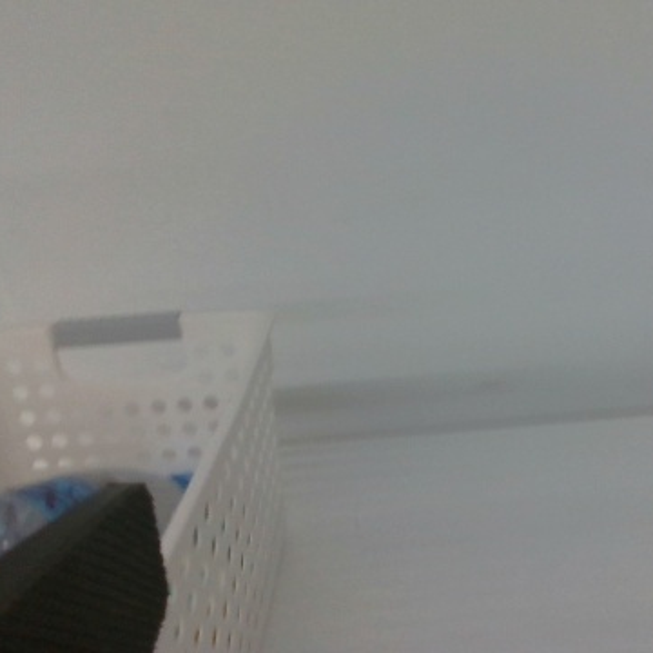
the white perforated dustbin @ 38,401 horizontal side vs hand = left
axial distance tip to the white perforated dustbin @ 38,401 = 328 millimeters
